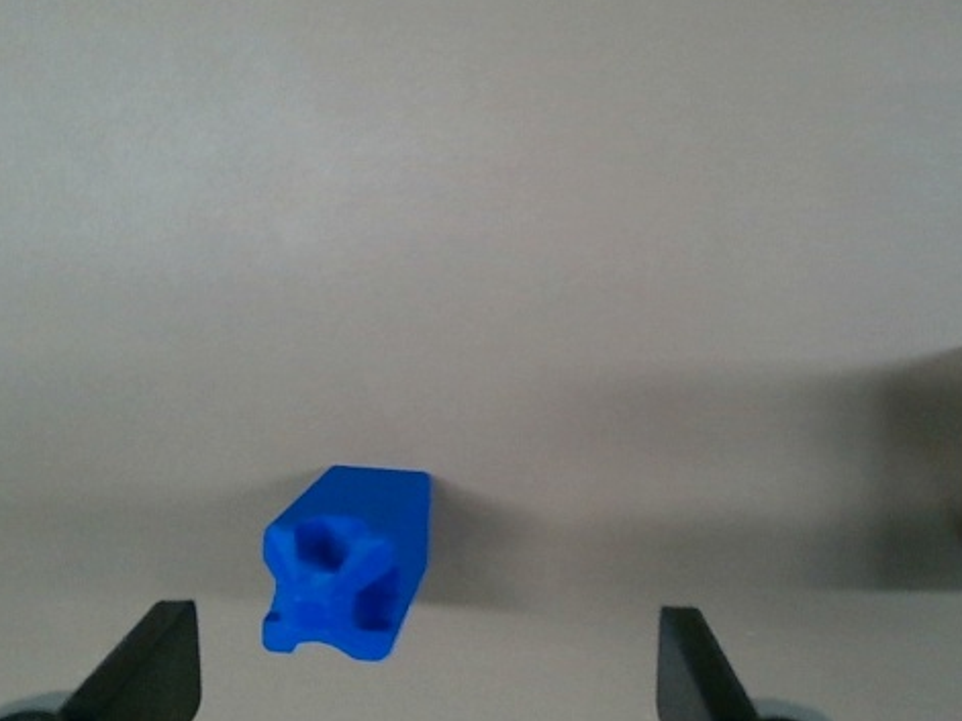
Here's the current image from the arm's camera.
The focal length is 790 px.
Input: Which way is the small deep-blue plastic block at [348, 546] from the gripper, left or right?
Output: left
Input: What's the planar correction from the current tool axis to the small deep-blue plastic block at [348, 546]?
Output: 4.0 cm to the left, 3.4 cm down
